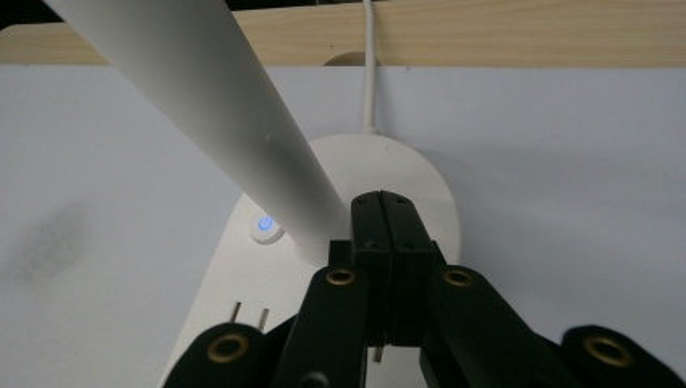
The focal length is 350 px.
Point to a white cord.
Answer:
(369, 65)

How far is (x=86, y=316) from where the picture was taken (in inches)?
7.87

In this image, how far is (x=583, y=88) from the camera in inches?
6.68

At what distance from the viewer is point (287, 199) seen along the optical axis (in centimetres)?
8.6

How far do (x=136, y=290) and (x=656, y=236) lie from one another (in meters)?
0.247

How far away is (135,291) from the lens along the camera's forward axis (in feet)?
0.650

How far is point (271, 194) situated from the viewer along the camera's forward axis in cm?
8.7

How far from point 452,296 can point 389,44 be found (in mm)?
212

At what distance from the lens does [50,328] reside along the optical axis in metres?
0.203

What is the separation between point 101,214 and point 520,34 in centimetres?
29.3

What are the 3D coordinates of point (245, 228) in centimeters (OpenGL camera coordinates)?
(-4.4, -1.6, -16.0)

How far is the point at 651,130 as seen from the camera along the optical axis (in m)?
0.151

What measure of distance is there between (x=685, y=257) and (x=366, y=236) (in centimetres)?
12.8

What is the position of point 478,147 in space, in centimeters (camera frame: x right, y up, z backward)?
(6.7, 2.2, -17.2)

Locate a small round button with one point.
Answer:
(266,225)

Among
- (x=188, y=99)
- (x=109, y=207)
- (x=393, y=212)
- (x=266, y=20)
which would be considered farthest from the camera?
(x=266, y=20)

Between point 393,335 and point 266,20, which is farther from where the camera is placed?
point 266,20

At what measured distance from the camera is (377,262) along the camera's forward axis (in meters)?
0.073

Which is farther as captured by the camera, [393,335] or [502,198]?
[502,198]
